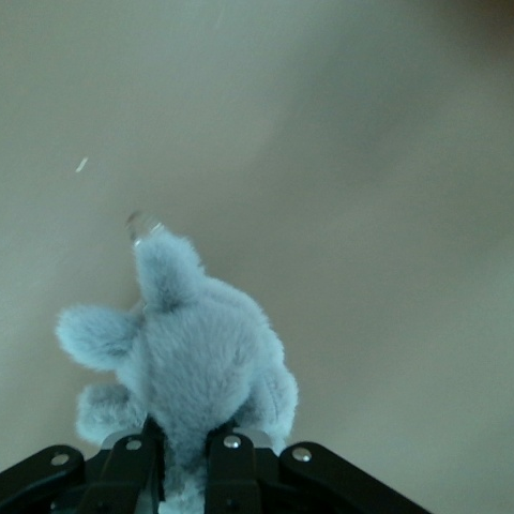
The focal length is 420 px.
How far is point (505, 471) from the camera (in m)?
0.425
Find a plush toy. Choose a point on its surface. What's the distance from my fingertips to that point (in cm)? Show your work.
Where the fingertips would meet: at (192, 409), depth ≈ 16.4 cm
Plush toy: at (194, 356), depth ≈ 12.8 cm
Ahead = object depth − fingertip depth = 12.8 − 16.4 = -3.6 cm
Right of the fingertips ≈ 0.3 cm
Down from the fingertips ≈ -3.0 cm
Distance = √(ahead² + right² + down²) = √((-3.6)² + 0.3² + (-3.0)²) = 4.7 cm
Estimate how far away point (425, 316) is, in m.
0.363
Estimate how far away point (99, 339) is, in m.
0.135
